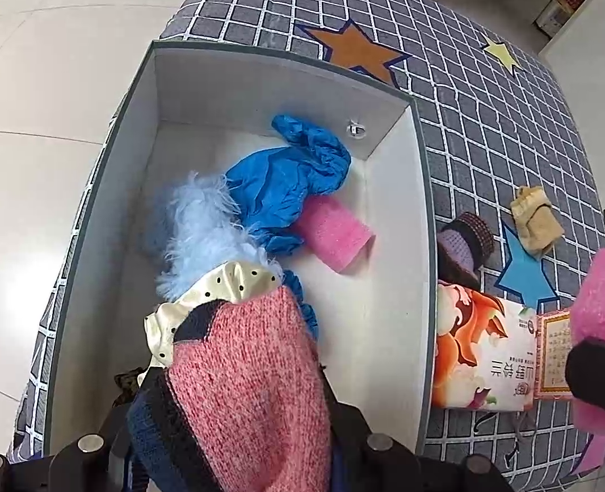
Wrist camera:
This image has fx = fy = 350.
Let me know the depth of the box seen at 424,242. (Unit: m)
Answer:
Maybe 0.214 meters.
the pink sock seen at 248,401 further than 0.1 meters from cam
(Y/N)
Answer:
N
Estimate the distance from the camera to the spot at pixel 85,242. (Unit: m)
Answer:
The depth is 0.152 meters.
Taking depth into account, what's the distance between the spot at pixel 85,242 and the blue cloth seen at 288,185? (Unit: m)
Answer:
I get 0.148 meters.
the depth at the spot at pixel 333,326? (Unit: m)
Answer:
The camera is 0.270 meters from the spot at pixel 333,326.
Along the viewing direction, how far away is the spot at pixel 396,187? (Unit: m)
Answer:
0.265 meters or so.
